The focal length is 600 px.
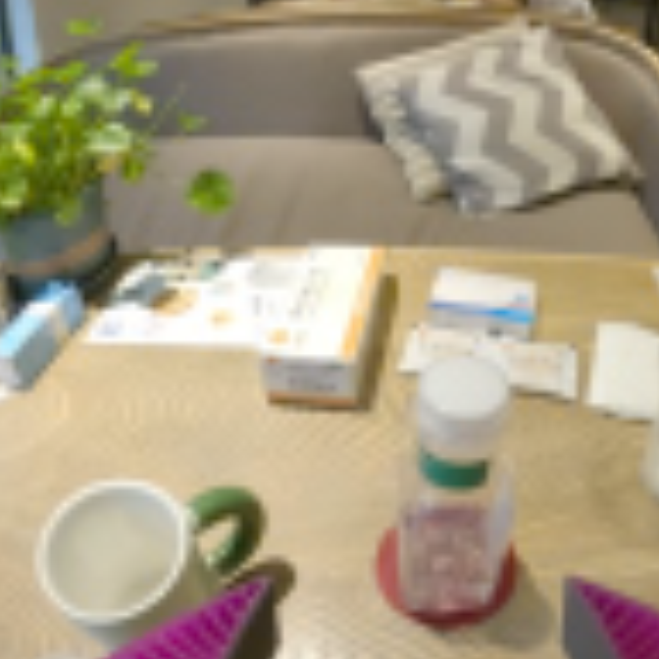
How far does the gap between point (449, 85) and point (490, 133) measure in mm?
154

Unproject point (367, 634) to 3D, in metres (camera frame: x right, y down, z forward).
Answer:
(0.017, 0.177, 0.317)

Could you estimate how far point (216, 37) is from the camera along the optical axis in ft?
4.71

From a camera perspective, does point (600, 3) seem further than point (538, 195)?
Yes

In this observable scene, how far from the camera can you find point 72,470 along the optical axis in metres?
0.44

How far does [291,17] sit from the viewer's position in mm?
1409

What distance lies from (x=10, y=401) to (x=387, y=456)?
0.36 meters

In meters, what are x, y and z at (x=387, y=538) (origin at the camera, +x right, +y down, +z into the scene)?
(0.035, 0.134, 0.368)

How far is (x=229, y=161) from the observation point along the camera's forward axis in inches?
54.82

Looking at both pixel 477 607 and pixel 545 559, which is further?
pixel 545 559

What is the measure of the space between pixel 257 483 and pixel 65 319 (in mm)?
291

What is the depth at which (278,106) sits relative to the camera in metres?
1.46

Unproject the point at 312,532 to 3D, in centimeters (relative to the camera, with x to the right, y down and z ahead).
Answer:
(-1.4, 13.2, 38.0)

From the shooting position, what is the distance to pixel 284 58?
140.3 centimetres

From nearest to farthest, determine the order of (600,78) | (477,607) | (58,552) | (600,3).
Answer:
(58,552), (477,607), (600,78), (600,3)

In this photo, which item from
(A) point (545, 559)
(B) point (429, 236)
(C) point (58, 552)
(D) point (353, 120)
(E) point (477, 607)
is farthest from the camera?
(D) point (353, 120)

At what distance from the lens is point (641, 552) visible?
33.4cm

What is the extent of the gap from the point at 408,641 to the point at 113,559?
0.18 metres

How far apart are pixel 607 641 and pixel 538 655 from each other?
9.05 inches

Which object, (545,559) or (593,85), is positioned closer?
(545,559)

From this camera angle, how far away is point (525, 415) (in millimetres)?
443

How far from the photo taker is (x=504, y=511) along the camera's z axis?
277 millimetres

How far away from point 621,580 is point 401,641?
14.4 centimetres
